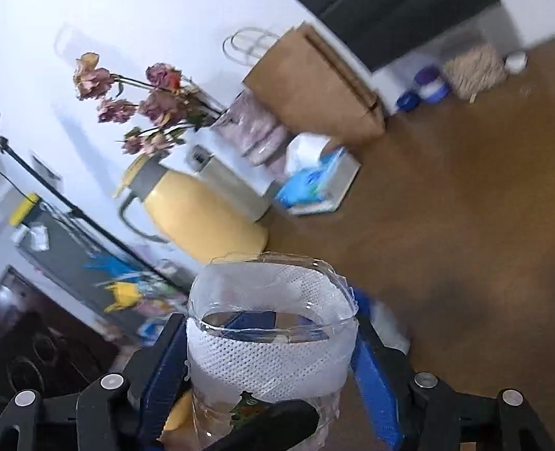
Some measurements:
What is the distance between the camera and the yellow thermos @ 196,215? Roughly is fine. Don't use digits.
Twenty-three inches.

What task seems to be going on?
The gripper seems to be holding or moving a clear plastic container with white mesh-like material over a table.

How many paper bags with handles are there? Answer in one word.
One

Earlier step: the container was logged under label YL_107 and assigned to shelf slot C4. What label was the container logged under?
Label YL_107

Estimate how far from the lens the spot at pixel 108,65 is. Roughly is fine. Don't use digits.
Thirty-one inches.

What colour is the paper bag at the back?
The paper bag is brown.

